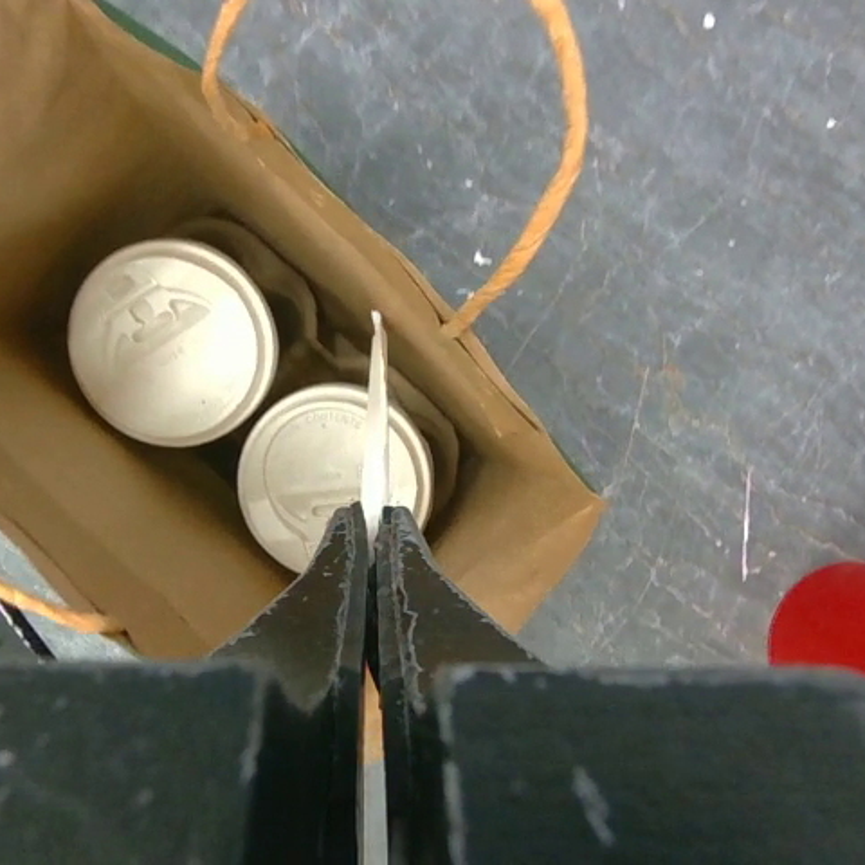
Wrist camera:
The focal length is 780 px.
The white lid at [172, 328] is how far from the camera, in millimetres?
327
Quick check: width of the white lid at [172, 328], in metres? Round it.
0.09
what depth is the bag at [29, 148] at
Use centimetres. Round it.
25
